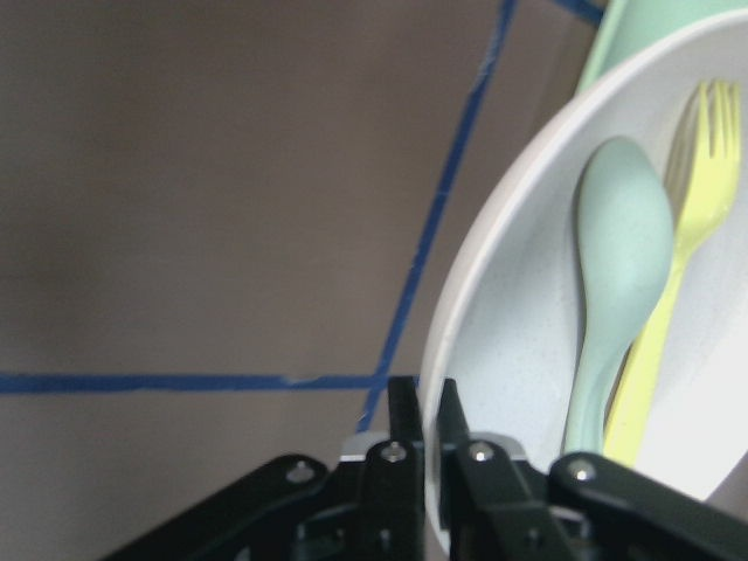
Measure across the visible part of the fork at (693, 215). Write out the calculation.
Actual size ≈ 15.4 cm
Edge pixels: (634, 462), (725, 82)
Size in the image = √((725 - 634)² + (462 - 82)²) = 391 px
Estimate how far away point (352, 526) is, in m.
0.09
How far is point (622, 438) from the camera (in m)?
0.23
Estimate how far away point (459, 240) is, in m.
0.34
